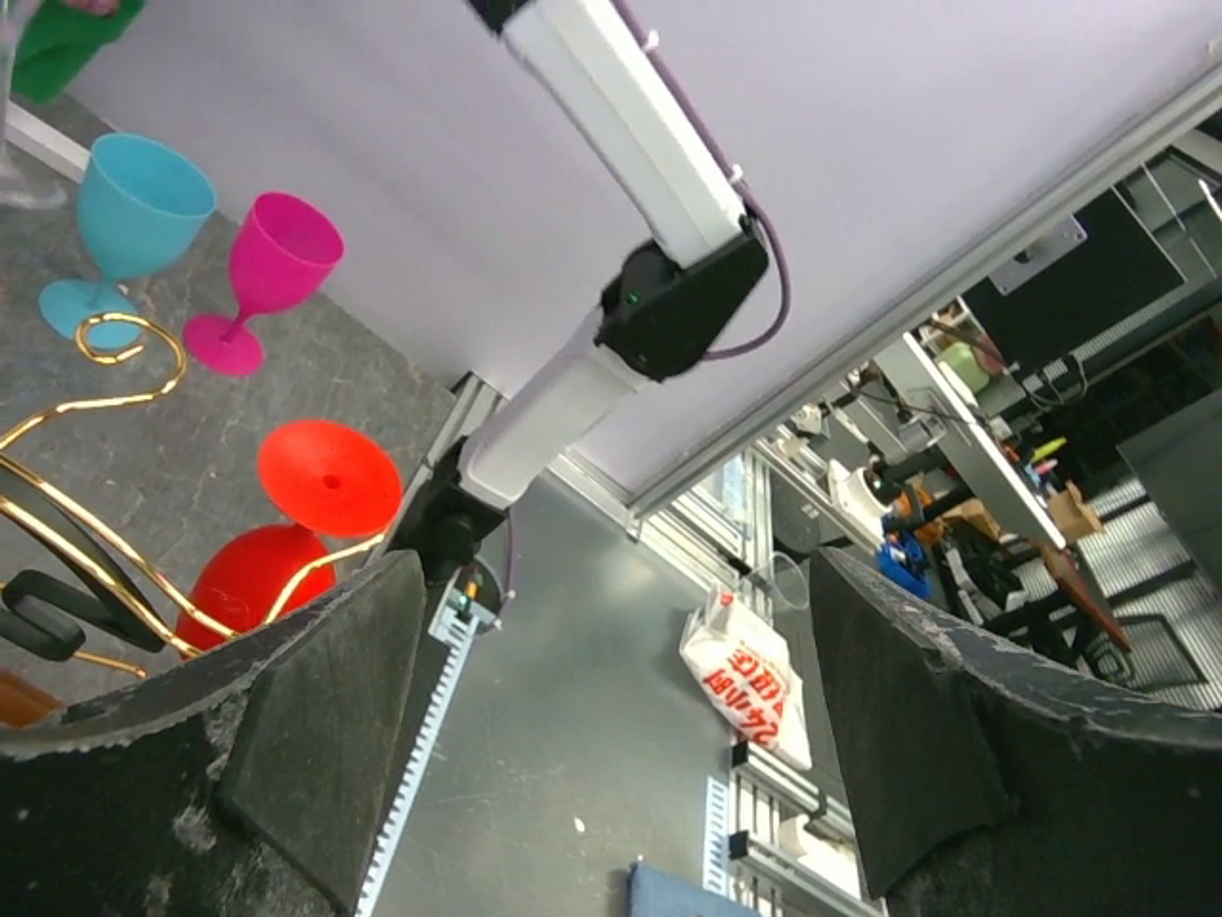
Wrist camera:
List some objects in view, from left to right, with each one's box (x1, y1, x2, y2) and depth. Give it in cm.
- green cloth: [13, 0, 145, 103]; 61.7 cm
- blue plastic goblet: [38, 134, 218, 350]; 53.6 cm
- pink plastic goblet: [183, 191, 346, 376]; 61.4 cm
- white plastic bag: [680, 592, 811, 770]; 92.4 cm
- black monitor: [964, 191, 1184, 373]; 85.6 cm
- cardboard box: [1048, 481, 1104, 544]; 320.3 cm

